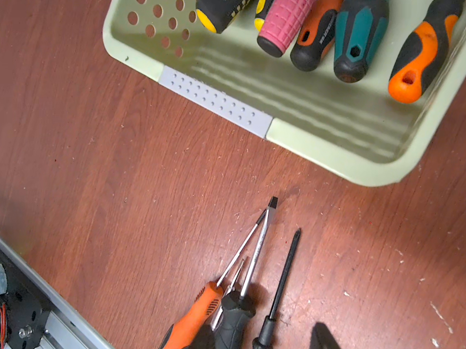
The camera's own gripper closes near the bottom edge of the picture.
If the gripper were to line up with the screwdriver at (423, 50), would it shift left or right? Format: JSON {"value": "right"}
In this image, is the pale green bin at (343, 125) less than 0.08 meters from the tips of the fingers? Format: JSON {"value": false}
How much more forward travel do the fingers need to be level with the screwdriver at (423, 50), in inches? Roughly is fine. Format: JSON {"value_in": 5}
